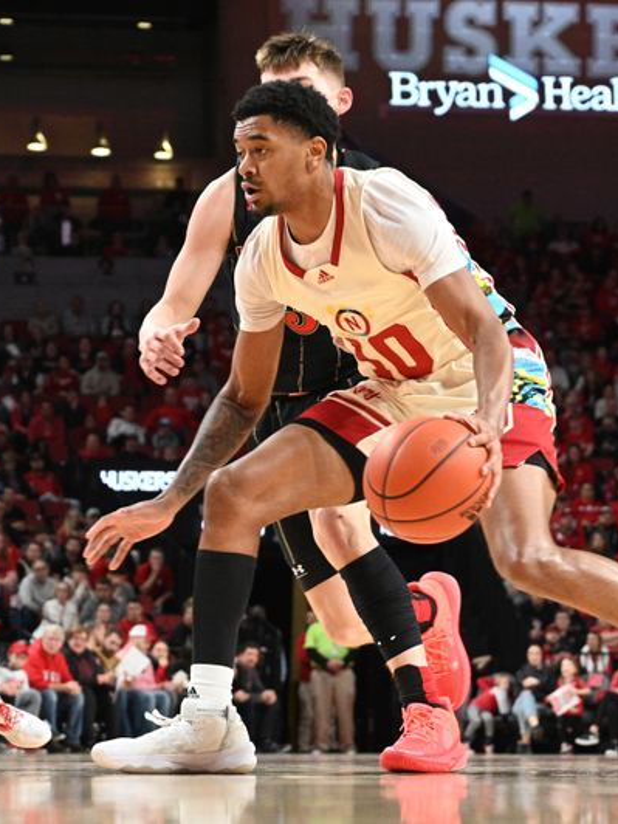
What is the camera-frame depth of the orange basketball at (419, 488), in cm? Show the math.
Opposite edges: (363, 478), (492, 478)
Real size parallel to the image plane ≈ 28.1 cm
Size in the image = 492 - 363 = 129 px
Focal length ≈ 1770 px
Depth = focal length * real size / size in the image = 1770 * 28.1 / 129 = 385.6 cm
